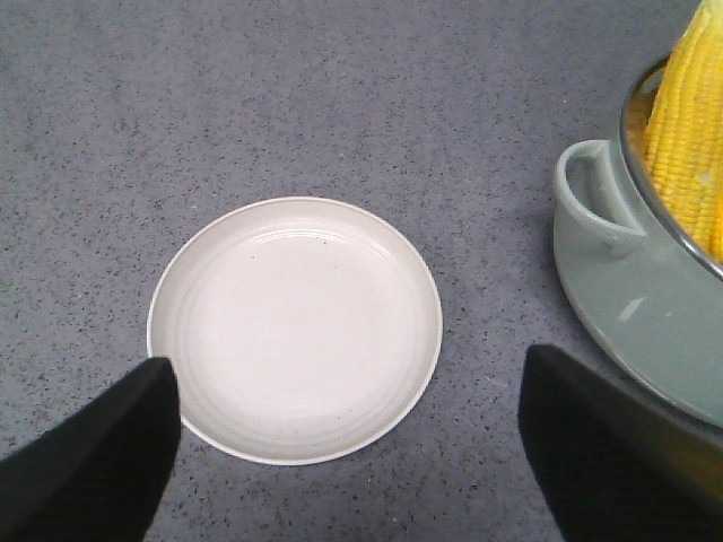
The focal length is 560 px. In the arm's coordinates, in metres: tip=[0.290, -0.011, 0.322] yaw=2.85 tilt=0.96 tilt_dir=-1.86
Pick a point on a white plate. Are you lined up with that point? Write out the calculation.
White plate: pixel (295, 318)
Spot straight below the gripper: (336, 535)
Error right in the picture ≈ -0.030 m
Error up in the picture ≈ 0.134 m
Picture right, in the arm's axes = (cos(yaw), sin(yaw)) = (cos(2.85), sin(2.85)) = (-0.958, 0.287)
Picture up, in the arm's axes = (-sin(yaw), cos(yaw)) = (-0.287, -0.958)
Move = error right × picture right + error up × picture up = -0.030 × (-0.958, 0.287) + 0.134 × (-0.287, -0.958) = (-0.010, -0.137) m
Goal = tip + move = (0.290, -0.011) + (-0.010, -0.137) = (0.280, -0.148) m
Distance to move = √((-0.010)² + (-0.137)²) = 0.137 m
Lined up (within 0.02 m)? 0.137 ≥ 0.02, so no
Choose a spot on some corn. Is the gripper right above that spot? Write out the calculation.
Corn: pixel (684, 130)
Spot straight below the gripper: (336, 535)
Error right in the picture ≈ 0.202 m
Error up in the picture ≈ 0.197 m
Picture right, in the arm's axes = (cos(yaw), sin(yaw)) = (cos(2.85), sin(2.85)) = (-0.958, 0.287)
Picture up, in the arm's axes = (-sin(yaw), cos(yaw)) = (-0.287, -0.958)
Move = error right × picture right + error up × picture up = 0.202 × (-0.958, 0.287) + 0.197 × (-0.287, -0.958) = (-0.250, -0.131) m
Goal = tip + move = (0.290, -0.011) + (-0.250, -0.131) = (0.040, -0.142) m
Distance to move = √((-0.250)² + (-0.131)²) = 0.282 m
Lined up (within 0.02 m)? 0.282 ≥ 0.02, so no
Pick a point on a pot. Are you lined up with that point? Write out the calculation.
Pot: pixel (644, 288)
Spot straight below the gripper: (336, 535)
Error right in the picture ≈ 0.171 m
Error up in the picture ≈ 0.114 m
Picture right, in the arm's axes = (cos(yaw), sin(yaw)) = (cos(2.85), sin(2.85)) = (-0.958, 0.287)
Picture up, in the arm's axes = (-sin(yaw), cos(yaw)) = (-0.287, -0.958)
Move = error right × picture right + error up × picture up = 0.171 × (-0.958, 0.287) + 0.114 × (-0.287, -0.958) = (-0.197, -0.060) m
Goal = tip + move = (0.290, -0.011) + (-0.197, -0.060) = (0.093, -0.071) m
Distance to move = √((-0.197)² + (-0.060)²) = 0.206 m
Lined up (within 0.02 m)? 0.206 ≥ 0.02, so no
